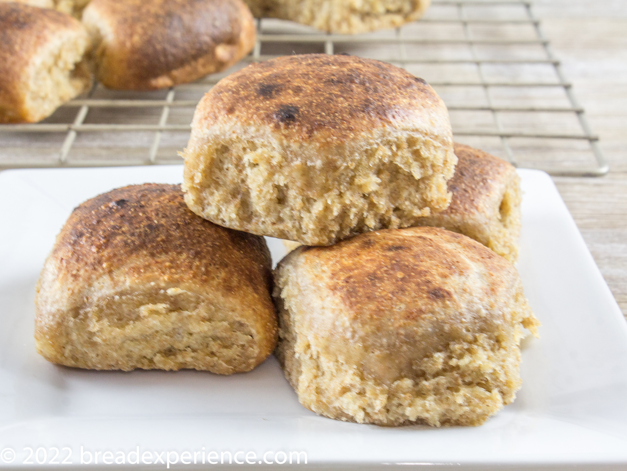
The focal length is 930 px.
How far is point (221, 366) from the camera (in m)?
0.228
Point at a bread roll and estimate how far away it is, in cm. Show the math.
Location: (318, 150)
Endpoints: (183, 155), (452, 142)
Span in pixels = sqrt((452 - 183)**2 + (155 - 142)**2) = 269 px
Physical span ~ 6.5 cm
Depth = focal length * physical span / span in pixels = 930 * 6.5 / 269 = 22.5 cm
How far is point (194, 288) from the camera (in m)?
0.220
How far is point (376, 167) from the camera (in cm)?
22.3
